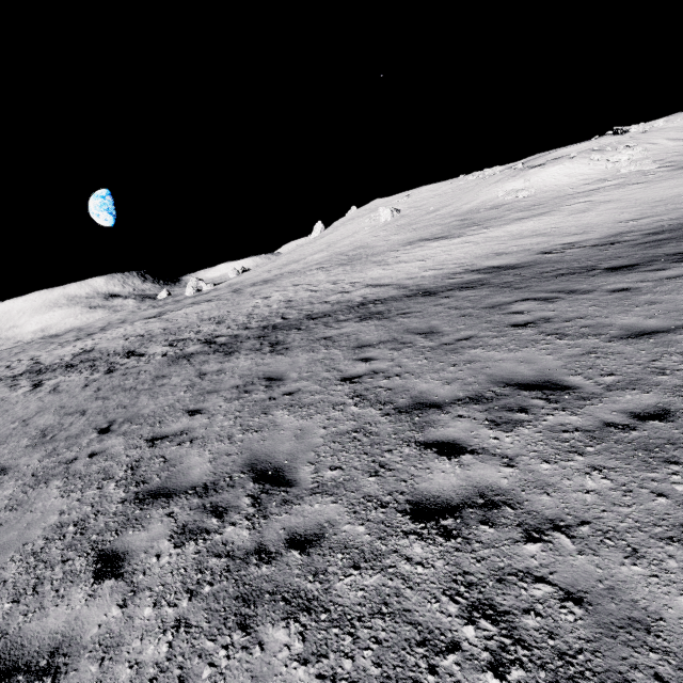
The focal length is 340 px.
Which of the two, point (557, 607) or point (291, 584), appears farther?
point (291, 584)

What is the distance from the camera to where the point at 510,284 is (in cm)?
1184

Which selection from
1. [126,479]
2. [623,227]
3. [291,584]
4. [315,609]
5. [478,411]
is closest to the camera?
[315,609]

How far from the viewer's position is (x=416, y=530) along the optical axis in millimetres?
3229

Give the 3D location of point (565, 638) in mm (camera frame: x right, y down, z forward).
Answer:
(1423, 1892, 2174)

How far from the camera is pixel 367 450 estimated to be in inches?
183

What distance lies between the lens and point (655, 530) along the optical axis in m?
2.67

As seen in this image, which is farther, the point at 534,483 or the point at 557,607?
the point at 534,483

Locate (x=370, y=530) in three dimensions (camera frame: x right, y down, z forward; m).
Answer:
(0.29, 1.87, 3.37)

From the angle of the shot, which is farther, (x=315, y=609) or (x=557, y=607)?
(x=315, y=609)

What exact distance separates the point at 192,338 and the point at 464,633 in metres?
18.8

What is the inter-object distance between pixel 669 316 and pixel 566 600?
6.30 metres

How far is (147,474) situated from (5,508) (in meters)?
2.53

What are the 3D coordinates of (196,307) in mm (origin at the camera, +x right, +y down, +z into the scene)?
(-14992, -3485, 35406)

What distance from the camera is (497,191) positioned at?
38.8m

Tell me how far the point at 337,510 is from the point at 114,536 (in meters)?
2.93

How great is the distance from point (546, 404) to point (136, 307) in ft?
287

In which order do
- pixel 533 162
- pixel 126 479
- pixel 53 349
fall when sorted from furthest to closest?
pixel 533 162
pixel 53 349
pixel 126 479

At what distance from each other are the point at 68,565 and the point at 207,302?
36315 millimetres

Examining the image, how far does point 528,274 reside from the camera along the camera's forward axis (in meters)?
12.5

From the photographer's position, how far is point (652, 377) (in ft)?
15.1

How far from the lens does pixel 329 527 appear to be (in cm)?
354

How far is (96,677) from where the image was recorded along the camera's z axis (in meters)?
2.69
